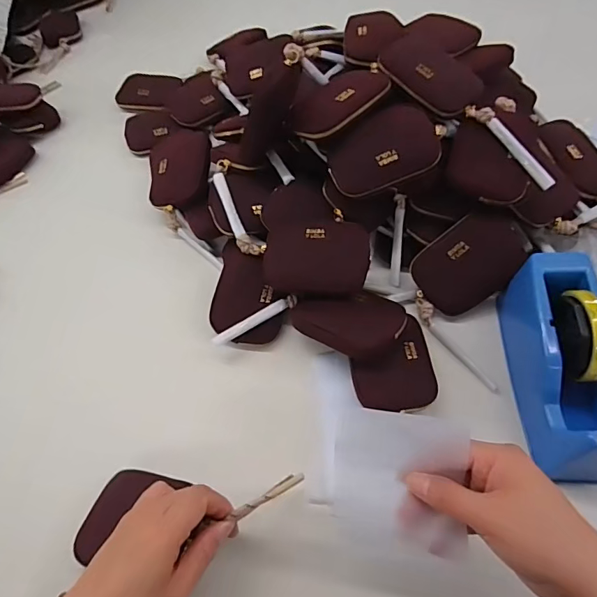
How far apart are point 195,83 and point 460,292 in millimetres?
616

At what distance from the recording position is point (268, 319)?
19.58 inches

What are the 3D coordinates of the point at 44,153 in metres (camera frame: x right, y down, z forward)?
(-0.428, -0.244, 0.738)

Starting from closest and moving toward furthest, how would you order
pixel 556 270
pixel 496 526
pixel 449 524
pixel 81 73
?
pixel 496 526 < pixel 449 524 < pixel 556 270 < pixel 81 73

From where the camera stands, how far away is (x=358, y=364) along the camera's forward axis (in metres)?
0.45

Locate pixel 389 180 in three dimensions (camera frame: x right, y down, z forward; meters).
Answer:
(0.098, -0.127, 0.469)

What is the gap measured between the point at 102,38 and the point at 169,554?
1068 mm

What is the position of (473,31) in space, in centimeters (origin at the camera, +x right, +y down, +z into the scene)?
(23.5, -35.9, 58.3)

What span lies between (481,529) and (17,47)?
1.21 meters

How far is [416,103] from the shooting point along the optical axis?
481 millimetres

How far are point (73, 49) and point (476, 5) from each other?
3.557 feet

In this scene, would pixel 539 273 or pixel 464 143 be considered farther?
pixel 464 143

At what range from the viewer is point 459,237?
48.4 cm

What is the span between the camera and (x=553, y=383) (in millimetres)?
397

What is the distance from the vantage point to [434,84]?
505 millimetres

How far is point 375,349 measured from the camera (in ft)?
1.45

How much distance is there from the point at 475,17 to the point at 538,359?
125.7 centimetres

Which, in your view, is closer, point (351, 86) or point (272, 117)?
point (351, 86)

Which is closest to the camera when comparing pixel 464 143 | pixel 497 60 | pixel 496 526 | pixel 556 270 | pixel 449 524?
pixel 496 526

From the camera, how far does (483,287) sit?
485mm

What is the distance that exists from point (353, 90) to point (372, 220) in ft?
0.47

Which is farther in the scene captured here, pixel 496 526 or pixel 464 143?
pixel 464 143

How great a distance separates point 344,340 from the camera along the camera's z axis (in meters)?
0.46
